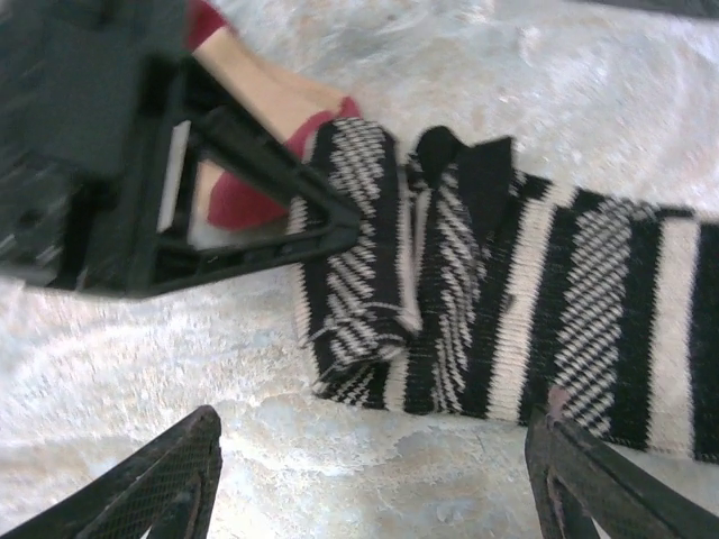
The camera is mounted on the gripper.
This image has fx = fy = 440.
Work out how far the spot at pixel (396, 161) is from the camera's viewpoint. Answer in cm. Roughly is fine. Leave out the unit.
16

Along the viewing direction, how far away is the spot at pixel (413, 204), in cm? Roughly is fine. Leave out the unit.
17

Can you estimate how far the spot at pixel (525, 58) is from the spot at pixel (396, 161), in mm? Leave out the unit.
102

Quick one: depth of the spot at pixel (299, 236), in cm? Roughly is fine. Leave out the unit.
14

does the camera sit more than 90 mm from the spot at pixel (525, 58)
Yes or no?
yes

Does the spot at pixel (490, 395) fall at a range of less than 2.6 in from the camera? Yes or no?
no

